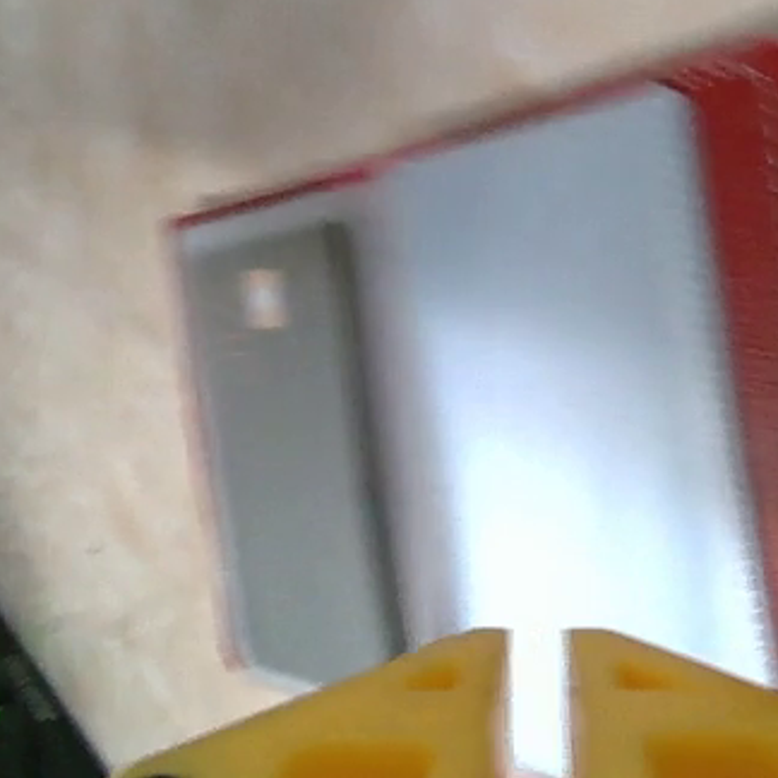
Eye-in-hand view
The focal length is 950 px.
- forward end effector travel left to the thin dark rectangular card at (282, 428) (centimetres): 8
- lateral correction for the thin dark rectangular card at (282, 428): left
